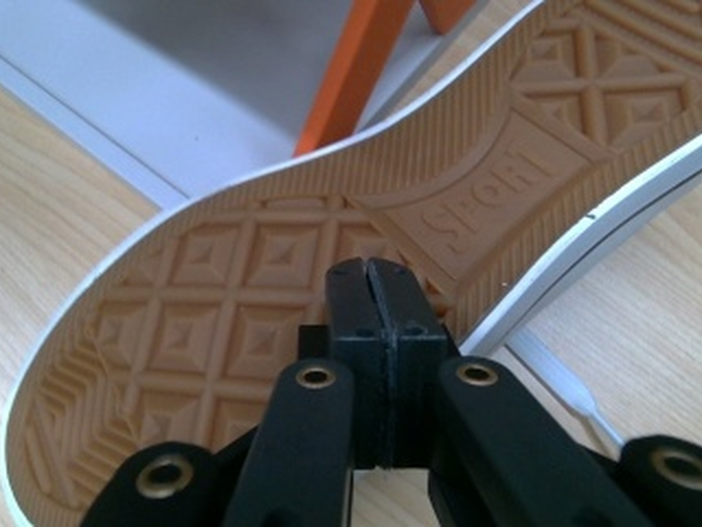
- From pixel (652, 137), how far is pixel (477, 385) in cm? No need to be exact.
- 9 cm.
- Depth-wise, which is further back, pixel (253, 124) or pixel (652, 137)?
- Pixel (253, 124).
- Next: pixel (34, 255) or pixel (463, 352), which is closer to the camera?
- Pixel (463, 352).
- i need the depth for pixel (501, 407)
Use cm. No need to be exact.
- 6 cm.
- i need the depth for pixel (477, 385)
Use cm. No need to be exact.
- 7 cm.
